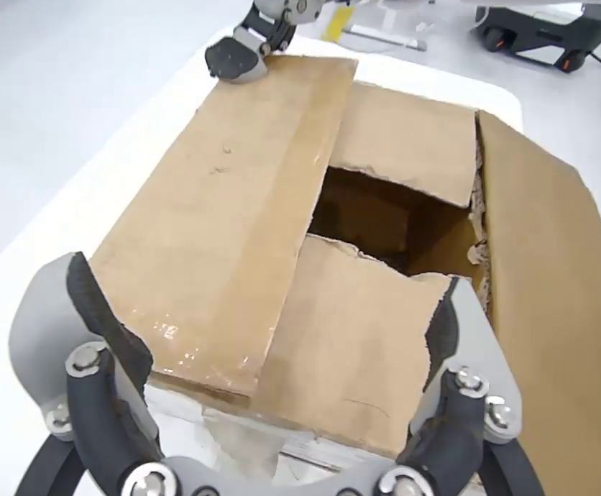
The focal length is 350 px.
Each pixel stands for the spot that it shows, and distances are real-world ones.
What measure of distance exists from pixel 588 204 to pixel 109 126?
165.2 cm

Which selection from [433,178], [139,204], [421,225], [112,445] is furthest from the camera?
[421,225]

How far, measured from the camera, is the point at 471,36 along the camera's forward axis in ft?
7.223

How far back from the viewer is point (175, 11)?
81.68 inches

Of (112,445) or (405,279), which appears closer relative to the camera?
(112,445)

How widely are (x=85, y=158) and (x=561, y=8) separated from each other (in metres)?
2.424

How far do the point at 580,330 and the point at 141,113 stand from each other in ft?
1.925

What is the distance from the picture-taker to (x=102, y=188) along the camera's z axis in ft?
1.414

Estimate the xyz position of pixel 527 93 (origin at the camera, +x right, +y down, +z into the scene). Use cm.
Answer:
(120.4, -82.3, 189.6)

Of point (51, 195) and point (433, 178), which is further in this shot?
point (51, 195)

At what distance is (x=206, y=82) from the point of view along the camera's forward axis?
0.592 meters

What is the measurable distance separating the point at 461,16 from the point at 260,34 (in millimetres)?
2690

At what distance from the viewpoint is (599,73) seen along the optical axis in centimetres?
211.1

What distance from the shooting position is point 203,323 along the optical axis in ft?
0.573

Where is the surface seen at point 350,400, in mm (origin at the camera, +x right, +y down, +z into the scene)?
(26, 78, 175)

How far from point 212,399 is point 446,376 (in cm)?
12.5

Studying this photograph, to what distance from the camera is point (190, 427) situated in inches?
11.36

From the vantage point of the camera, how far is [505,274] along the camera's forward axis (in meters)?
0.223

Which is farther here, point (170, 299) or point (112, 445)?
point (170, 299)

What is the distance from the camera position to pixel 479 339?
0.309 ft

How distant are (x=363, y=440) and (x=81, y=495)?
248 millimetres

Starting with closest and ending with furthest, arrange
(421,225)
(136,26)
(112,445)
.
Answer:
1. (112,445)
2. (421,225)
3. (136,26)

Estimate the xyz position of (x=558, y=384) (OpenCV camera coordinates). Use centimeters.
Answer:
(14.1, 7.4, 18.7)
